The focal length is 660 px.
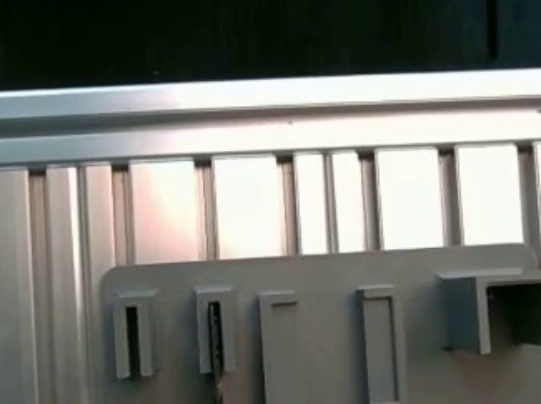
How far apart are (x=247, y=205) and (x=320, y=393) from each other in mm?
96

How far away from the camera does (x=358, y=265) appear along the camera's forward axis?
314 millimetres

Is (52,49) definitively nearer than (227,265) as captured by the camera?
No

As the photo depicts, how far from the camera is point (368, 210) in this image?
0.326 metres

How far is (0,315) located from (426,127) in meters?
0.225

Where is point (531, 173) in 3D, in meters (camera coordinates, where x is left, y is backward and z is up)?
(-0.130, -0.340, 0.013)

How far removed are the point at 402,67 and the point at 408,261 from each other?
0.919 metres

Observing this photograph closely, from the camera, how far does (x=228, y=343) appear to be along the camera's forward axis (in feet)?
0.925

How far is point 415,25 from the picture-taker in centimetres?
120.0

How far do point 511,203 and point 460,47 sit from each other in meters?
0.933

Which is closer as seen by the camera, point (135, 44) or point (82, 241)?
point (82, 241)

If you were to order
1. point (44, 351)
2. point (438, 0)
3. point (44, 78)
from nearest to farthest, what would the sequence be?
1. point (44, 351)
2. point (44, 78)
3. point (438, 0)

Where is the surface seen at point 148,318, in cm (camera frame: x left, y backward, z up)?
(5.3, -28.4, -5.1)

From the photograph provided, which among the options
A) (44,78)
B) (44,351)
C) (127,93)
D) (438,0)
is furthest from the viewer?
(438,0)

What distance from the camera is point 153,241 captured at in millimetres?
313

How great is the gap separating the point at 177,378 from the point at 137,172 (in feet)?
0.328

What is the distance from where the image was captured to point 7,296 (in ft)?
0.993

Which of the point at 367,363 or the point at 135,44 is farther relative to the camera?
the point at 135,44

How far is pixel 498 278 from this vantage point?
28.0 centimetres

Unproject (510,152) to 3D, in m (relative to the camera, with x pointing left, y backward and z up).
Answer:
(-0.118, -0.337, 0.024)

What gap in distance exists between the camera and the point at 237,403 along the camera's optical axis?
0.300 metres

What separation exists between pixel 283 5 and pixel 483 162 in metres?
0.909

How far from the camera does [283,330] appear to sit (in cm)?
29.8
